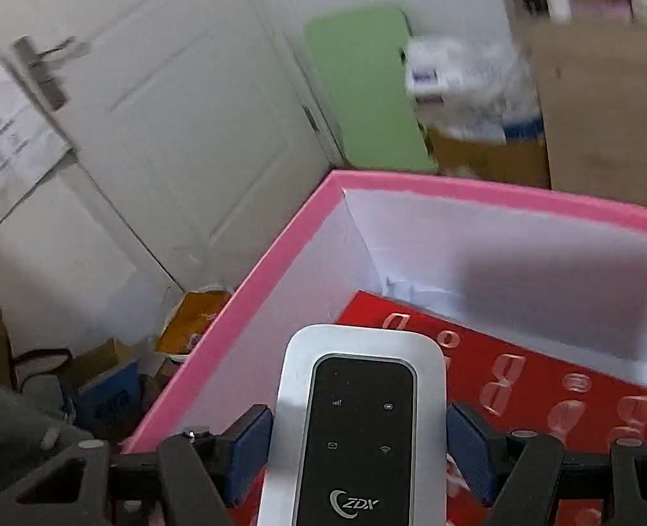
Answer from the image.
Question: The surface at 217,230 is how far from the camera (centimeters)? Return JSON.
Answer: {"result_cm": 138.1}

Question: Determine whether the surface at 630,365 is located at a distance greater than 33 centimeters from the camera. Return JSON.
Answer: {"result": false}

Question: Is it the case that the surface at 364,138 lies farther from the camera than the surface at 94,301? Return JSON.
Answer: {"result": true}

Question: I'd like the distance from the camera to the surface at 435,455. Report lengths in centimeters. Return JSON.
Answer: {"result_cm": 11.8}

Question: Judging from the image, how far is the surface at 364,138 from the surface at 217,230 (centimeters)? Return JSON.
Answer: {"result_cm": 58.1}

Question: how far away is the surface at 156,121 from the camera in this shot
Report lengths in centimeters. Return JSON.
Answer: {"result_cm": 116.7}

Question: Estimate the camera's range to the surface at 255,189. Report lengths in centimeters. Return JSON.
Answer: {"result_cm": 147.2}

